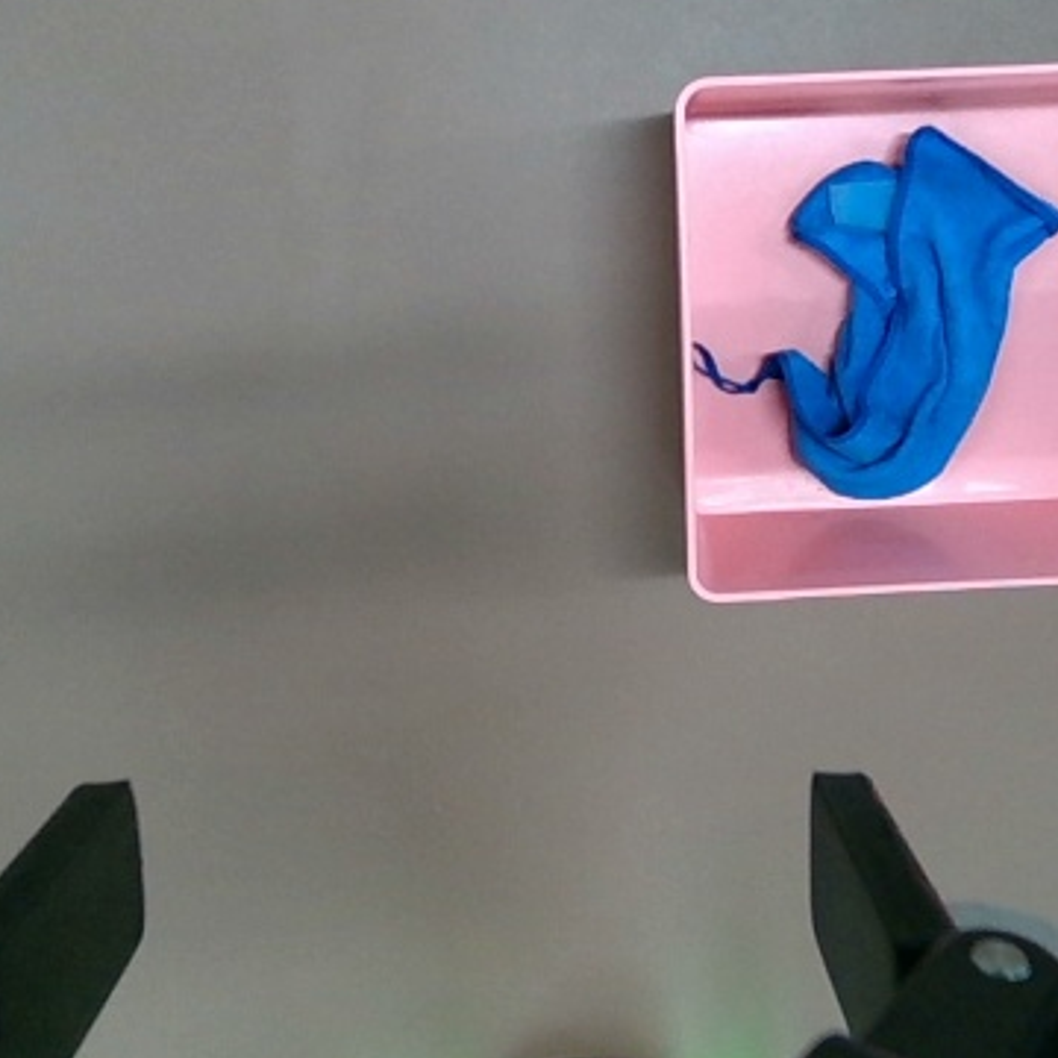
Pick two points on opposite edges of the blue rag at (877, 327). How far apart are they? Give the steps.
Real size ≈ 17.3 cm
Endpoints: (795, 442), (993, 168)
Size in pixels = √((993 − 795)² + (442 − 168)²) = 338 px
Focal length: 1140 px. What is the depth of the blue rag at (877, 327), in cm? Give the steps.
Depth = focal length × real size ÷ size in pixels = 1140 × 17.3 ÷ 338 = 58.3 cm
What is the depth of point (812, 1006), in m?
0.694
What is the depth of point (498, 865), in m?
0.678
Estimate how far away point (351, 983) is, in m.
0.695
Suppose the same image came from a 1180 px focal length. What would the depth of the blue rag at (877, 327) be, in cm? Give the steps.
Depth = focal length × real size ÷ size in pixels = 1180 × 17.3 ÷ 338 = 60.4 cm
